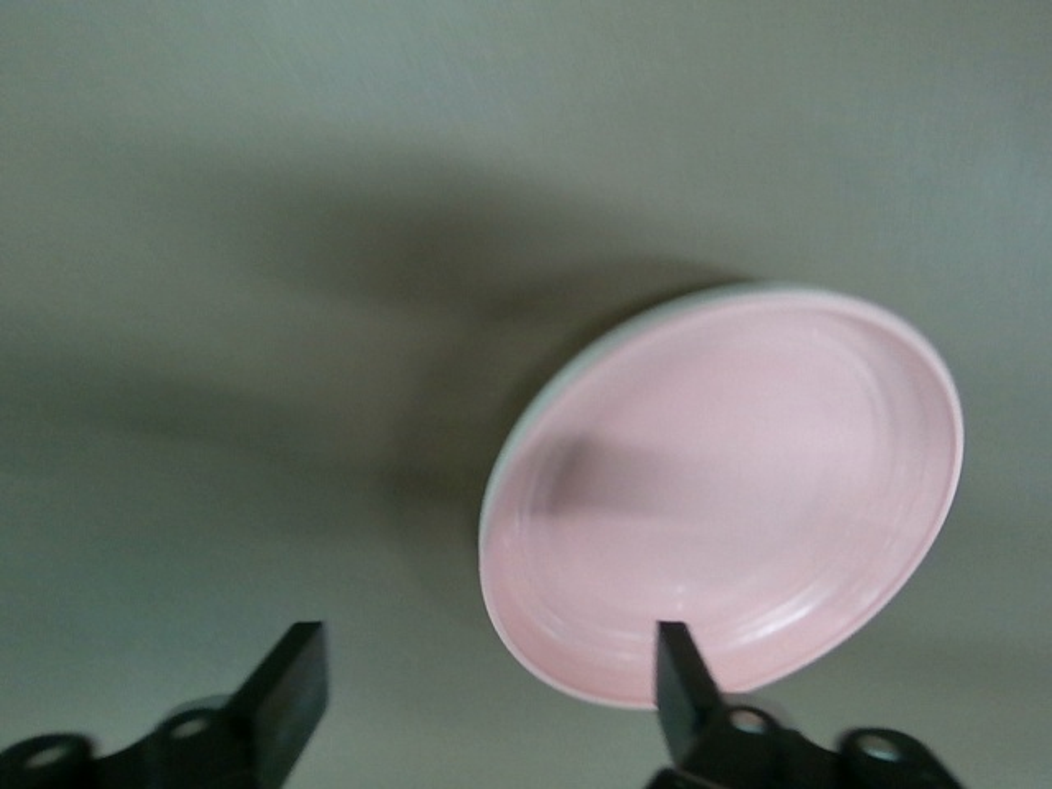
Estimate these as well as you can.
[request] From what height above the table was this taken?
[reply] 21.7 cm.
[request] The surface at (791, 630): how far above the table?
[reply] 2.0 cm.
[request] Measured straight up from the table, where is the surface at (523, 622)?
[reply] 1.9 cm.
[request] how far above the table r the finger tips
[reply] 9.6 cm.
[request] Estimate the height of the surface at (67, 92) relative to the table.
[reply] 0.0 cm.
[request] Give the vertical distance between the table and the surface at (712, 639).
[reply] 1.7 cm.
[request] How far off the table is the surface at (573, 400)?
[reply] 1.8 cm.
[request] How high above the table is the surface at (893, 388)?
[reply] 1.6 cm.
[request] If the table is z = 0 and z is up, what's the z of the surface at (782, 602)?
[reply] 1.6 cm.
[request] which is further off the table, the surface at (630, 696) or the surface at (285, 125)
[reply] The surface at (630, 696).
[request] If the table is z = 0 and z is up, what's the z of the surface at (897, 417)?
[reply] 1.6 cm.
